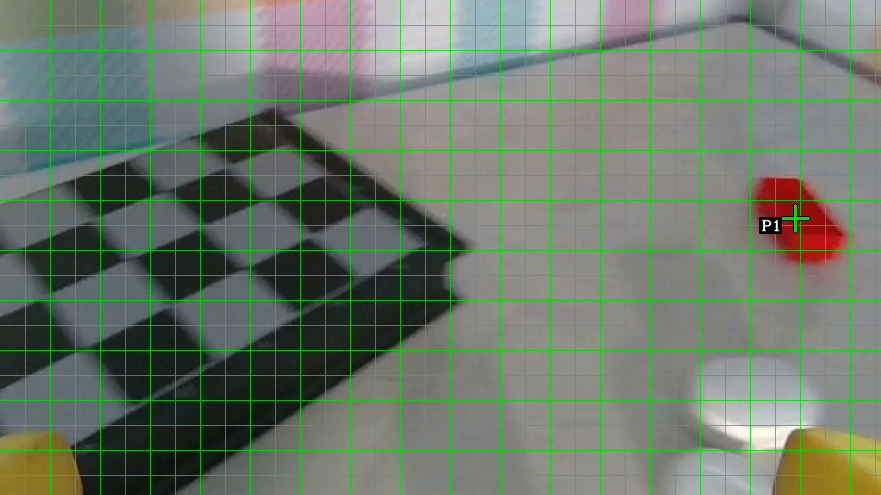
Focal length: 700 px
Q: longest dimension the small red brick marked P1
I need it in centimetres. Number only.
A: 6.7
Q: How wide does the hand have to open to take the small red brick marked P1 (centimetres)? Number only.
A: 3.9
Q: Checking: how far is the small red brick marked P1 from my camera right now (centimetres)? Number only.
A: 44.0
